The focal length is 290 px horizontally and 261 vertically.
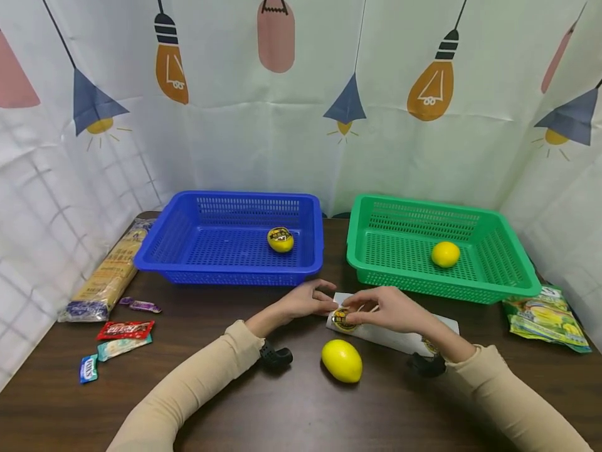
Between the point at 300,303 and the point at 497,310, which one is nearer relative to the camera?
the point at 300,303

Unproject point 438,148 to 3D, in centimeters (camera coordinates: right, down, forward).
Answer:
(32.2, -20.2, 67.4)

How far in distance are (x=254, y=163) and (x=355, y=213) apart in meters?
0.30

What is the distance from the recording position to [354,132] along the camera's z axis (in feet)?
2.26

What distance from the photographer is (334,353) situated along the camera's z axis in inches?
18.55

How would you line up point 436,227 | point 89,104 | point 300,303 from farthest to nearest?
point 436,227, point 89,104, point 300,303

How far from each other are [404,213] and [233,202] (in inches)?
17.24

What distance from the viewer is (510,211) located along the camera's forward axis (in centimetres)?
81.7

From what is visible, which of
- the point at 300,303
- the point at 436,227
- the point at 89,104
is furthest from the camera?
the point at 436,227

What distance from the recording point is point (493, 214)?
2.203 ft

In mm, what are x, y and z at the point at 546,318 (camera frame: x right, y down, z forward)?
(464, 195, 542)

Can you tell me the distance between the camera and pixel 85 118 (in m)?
0.58

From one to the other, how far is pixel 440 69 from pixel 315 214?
400 millimetres

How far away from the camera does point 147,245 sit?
0.56 m

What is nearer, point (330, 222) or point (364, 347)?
point (364, 347)

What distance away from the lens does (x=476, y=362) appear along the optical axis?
38.3cm

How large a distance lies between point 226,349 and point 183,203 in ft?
1.35

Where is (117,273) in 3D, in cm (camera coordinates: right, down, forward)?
(-37.5, 10.7, 60.1)

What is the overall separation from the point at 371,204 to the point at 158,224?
0.49 m

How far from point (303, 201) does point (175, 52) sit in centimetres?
42.4

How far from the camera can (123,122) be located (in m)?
0.66

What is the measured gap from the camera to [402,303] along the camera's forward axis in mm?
444

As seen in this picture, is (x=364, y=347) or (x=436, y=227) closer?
(x=364, y=347)
